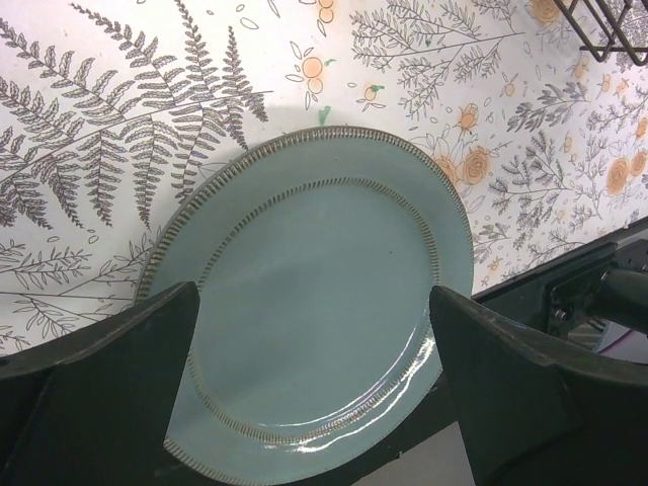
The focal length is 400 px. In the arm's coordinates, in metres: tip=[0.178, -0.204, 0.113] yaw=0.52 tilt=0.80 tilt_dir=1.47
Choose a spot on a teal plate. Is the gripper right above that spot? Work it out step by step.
Teal plate: at (316, 245)
Where the gripper would land: (246, 253)
Gap right in the image ~ 0.042 m
Gap up in the image ~ -0.002 m
Image right, in the arm's axes = (cos(yaw), sin(yaw)) = (cos(0.52), sin(0.52)) = (0.868, 0.497)
Image up, in the arm's axes = (-sin(yaw), cos(yaw)) = (-0.497, 0.868)
Move = gap right * image right + gap up * image up = 0.042 * (0.868, 0.497) + (-0.002) * (-0.497, 0.868) = (0.037, 0.019) m
Goal = tip + move = (0.178, -0.204) + (0.037, 0.019) = (0.215, -0.185) m
Length of the move = sqrt(0.037**2 + 0.019**2) = 0.042 m
Lined up (within 0.02 m)? 0.042 >= 0.02, so no
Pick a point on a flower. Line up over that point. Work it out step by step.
Flower: at (618, 174)
Where the gripper would land: (246, 253)
Gap right in the image ~ 0.421 m
Gap up in the image ~ 0.024 m
Image right, in the arm's axes = (cos(yaw), sin(yaw)) = (cos(0.52), sin(0.52)) = (0.868, 0.497)
Image up, in the arm's axes = (-sin(yaw), cos(yaw)) = (-0.497, 0.868)
Move = gap right * image right + gap up * image up = 0.421 * (0.868, 0.497) + 0.024 * (-0.497, 0.868) = (0.353, 0.230) m
Goal = tip + move = (0.178, -0.204) + (0.353, 0.230) = (0.531, 0.026) m
Length of the move = sqrt(0.353**2 + 0.230**2) = 0.421 m
Lined up before the move (within 0.02 m)? 0.421 >= 0.02, so no
